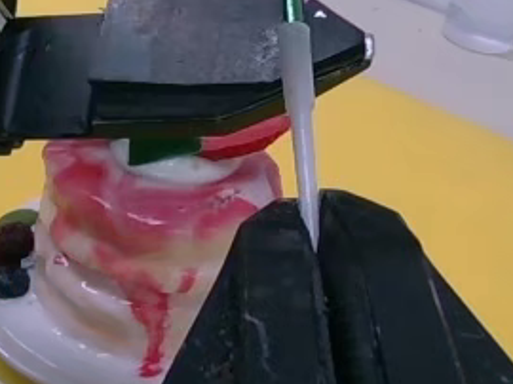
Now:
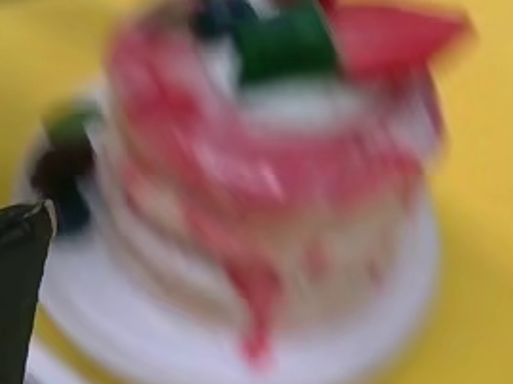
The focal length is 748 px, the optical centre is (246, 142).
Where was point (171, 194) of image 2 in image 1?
[86, 235]
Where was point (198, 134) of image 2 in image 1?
[105, 186]
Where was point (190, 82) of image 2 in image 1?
[102, 161]
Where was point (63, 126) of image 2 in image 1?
[12, 226]
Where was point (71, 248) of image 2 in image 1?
[11, 298]
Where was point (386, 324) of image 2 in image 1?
hidden
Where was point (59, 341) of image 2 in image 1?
out of view
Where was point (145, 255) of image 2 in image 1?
[67, 292]
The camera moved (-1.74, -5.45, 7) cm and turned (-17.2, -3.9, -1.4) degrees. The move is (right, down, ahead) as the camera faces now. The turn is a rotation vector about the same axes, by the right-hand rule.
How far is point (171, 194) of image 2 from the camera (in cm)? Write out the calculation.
In image 1: (86, 235)
Lens distortion: small
With the camera's turn undone = (86, 235) rotated by (17.2, 3.9, 1.4) degrees = (138, 5)
Parallax in y = 5 - 194 = -189 px
Pixels from centre = 5 - 142 = -137 px
Depth = (focal length * move down - pixels from centre * move ahead) / parallax = (748 * (-5.45) - (-137) * 7) / (-189) = (-4076.6 - (-959)) / (-189) = -3117.6 / (-189) = 16.5 cm
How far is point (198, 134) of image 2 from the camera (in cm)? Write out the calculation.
In image 1: (105, 186)
Lens distortion: small
With the camera's turn undone = (105, 186) rotated by (17.2, 3.9, 1.4) degrees = (156, -44)
Parallax in y = -44 - 134 = -178 px
Pixels from centre = -44 - 142 = -186 px
Depth = (focal length * move down - pixels from centre * move ahead) / parallax = (748 * (-5.45) - (-186) * 7) / (-178) = (-4076.6 - (-1302)) / (-178) = -2774.6 / (-178) = 15.6 cm
